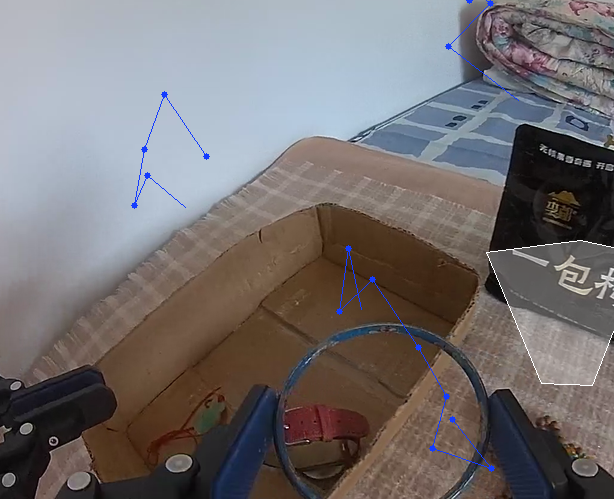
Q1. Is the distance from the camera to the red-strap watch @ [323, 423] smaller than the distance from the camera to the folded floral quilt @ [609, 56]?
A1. yep

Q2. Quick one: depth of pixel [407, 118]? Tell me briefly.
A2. Depth: 27.7 inches.

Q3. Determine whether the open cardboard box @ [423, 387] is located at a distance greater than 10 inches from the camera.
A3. nope

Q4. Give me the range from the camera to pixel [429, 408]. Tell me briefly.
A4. I'd estimate 8.8 inches.

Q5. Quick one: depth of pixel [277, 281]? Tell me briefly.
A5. Depth: 13.0 inches.

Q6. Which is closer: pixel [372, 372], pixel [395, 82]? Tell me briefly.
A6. Pixel [372, 372], by the look of it.

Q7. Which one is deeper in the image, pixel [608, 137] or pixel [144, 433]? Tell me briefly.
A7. My answer is pixel [608, 137].

